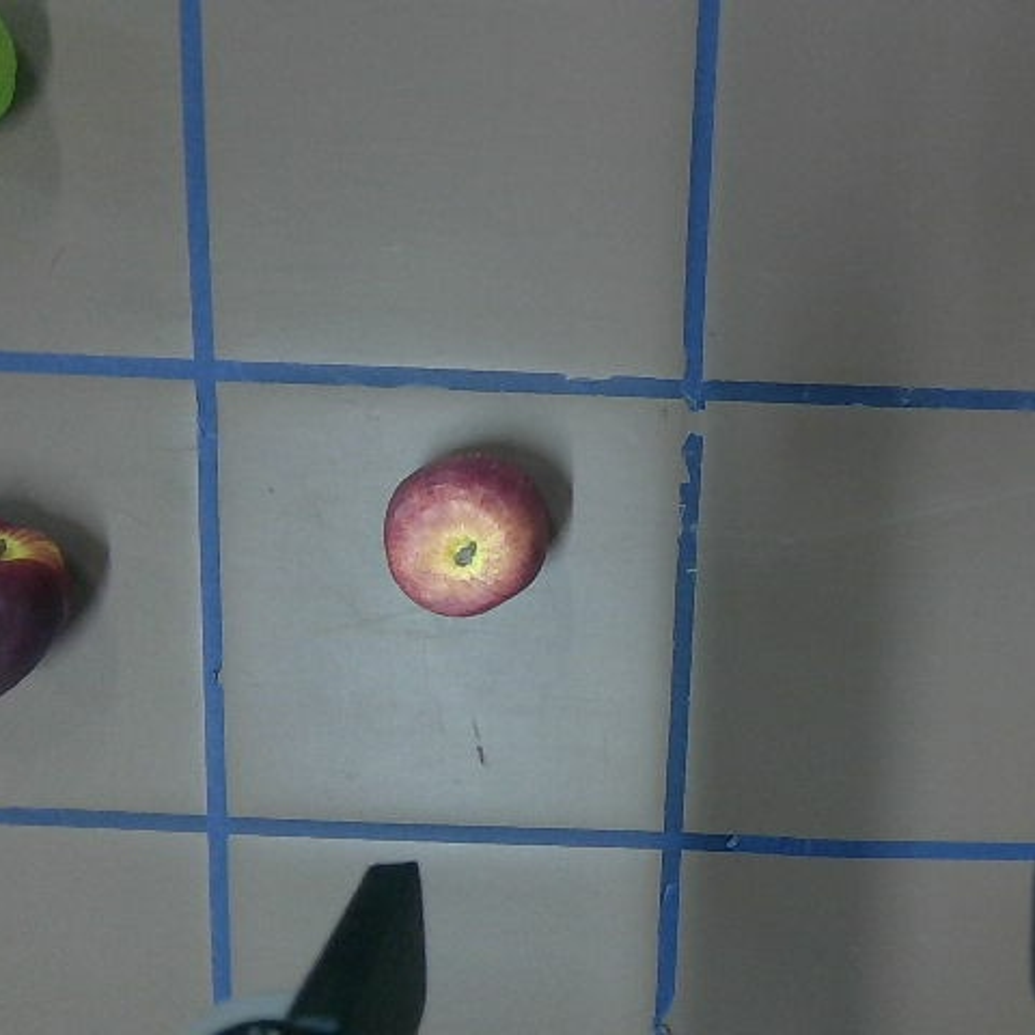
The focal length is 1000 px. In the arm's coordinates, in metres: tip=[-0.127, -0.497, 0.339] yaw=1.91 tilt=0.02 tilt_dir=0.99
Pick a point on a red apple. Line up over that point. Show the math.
Red apple: pixel (468, 537)
Where the gripper would land: (666, 548)
Offset right in the image ≈ -0.088 m
Offset up in the image ≈ 0.016 m
Image right, in the arm's axes = (cos(yaw), sin(yaw)) = (cos(1.91), sin(1.91)) = (-0.333, 0.943)
Image up, in the arm's axes = (-sin(yaw), cos(yaw)) = (-0.943, -0.333)
Move = offset right × image right + offset up × image up = -0.088 × (-0.333, 0.943) + 0.016 × (-0.943, -0.333) = (0.014, -0.088) m
New position = tip + move = (-0.127, -0.497) + (0.014, -0.088) = (-0.113, -0.585) m
Length of the move = √(0.014² + (-0.088)²) = 0.089 m
Lined up already (within 0.02 m)? 0.089 ≥ 0.02, so no
